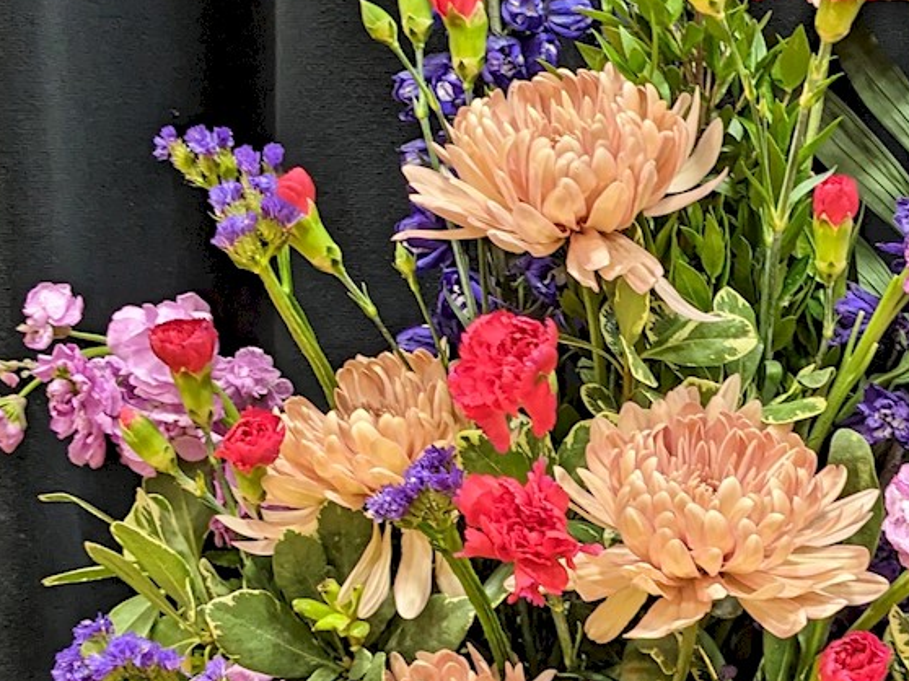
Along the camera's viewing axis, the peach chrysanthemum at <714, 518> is eight hundred ninety-three millimetres out.
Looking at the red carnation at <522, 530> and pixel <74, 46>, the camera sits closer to the red carnation at <522, 530>.
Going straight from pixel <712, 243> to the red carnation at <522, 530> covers one hundred ninety-two millimetres.
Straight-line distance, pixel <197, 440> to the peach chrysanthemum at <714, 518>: two hundred eighty-one millimetres.
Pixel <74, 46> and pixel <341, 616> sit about four hundred thirty-nine millimetres from each other.
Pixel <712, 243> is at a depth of one thousand twenty-eight millimetres.
